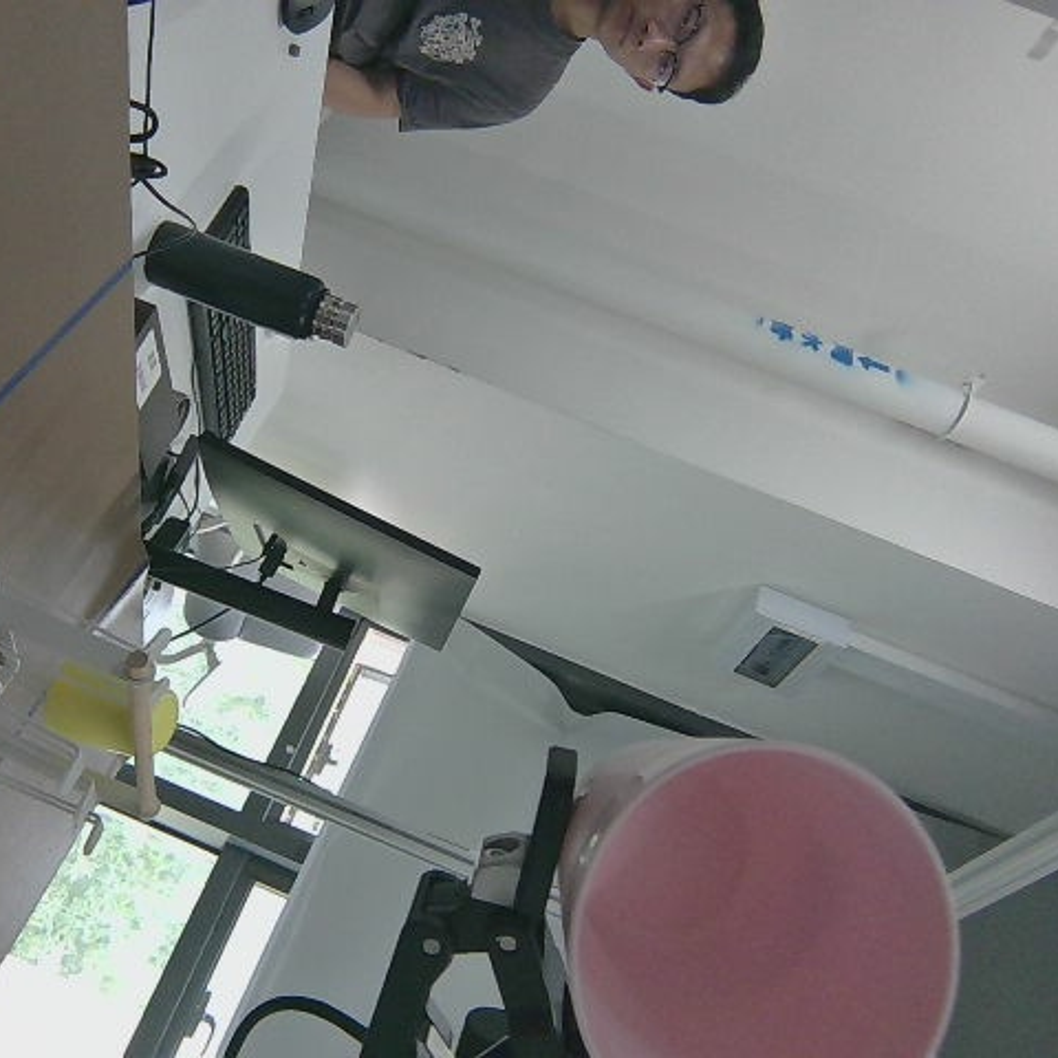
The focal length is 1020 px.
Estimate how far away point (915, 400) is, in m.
2.431
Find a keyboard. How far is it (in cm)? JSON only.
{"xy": [225, 340], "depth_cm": 136.9}
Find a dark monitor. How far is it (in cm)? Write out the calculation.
Pixel: (386, 574)
Opposite edges: (209, 491), (460, 615)
Apparent size = √((460 - 209)² + (615 - 491)²) = 280 px
True size ≈ 32.6 cm
Distance from the camera = focal length · true size / apparent size = 1020 · 32.6 / 280 = 118.8 cm
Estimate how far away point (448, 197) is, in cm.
255.2
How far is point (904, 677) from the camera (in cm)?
260.9
